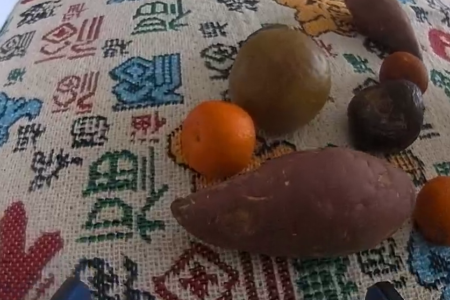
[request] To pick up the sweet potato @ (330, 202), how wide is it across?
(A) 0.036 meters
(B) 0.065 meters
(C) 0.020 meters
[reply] (A) 0.036 meters
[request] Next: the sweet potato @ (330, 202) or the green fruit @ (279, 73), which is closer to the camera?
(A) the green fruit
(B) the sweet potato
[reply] (B) the sweet potato
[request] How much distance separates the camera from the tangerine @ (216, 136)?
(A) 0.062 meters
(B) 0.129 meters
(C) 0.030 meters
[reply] (B) 0.129 meters
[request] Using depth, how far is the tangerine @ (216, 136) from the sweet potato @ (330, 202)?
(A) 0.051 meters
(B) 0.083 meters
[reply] (A) 0.051 meters
